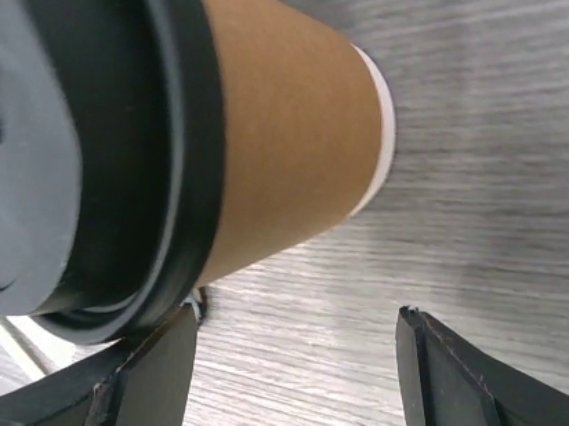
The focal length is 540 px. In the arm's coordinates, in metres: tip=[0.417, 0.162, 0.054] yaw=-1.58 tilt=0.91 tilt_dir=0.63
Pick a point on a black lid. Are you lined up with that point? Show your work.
Black lid: pixel (60, 109)
Spot straight below the gripper: (367, 298)
Error right in the image ≈ 0.013 m (as if seen from straight overhead; perspective puts the point's pixel left of the landing spot)
Error up in the image ≈ 0.052 m
Image right, in the arm's axes = (cos(yaw), sin(yaw)) = (cos(-1.58), sin(-1.58)) = (-0.009, -1.000)
Image up, in the arm's axes = (-sin(yaw), cos(yaw)) = (1.000, -0.009)
Move = error right * image right + error up * image up = 0.013 * (-0.009, -1.000) + 0.052 * (1.000, -0.009) = (0.052, -0.013) m
Target = tip + move = (0.417, 0.162) + (0.052, -0.013) = (0.469, 0.149) m
Length of the move = sqrt(0.052^2 + (-0.013)^2) = 0.054 m
Lined up (within 0.02 m)? 0.054 >= 0.02, so no
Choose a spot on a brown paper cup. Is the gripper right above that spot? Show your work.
Brown paper cup: pixel (308, 105)
Spot straight below the gripper: (367, 298)
Error right in the image ≈ 0.015 m (as if seen from straight overhead; perspective puts the point's pixel left of the landing spot)
Error up in the image ≈ 0.057 m
Image right, in the arm's axes = (cos(yaw), sin(yaw)) = (cos(-1.58), sin(-1.58)) = (-0.009, -1.000)
Image up, in the arm's axes = (-sin(yaw), cos(yaw)) = (1.000, -0.009)
Move = error right * image right + error up * image up = 0.015 * (-0.009, -1.000) + 0.057 * (1.000, -0.009) = (0.057, -0.016) m
Target = tip + move = (0.417, 0.162) + (0.057, -0.016) = (0.474, 0.146) m
Length of the move = sqrt(0.057^2 + (-0.016)^2) = 0.059 m
Lined up (within 0.02 m)? 0.059 >= 0.02, so no
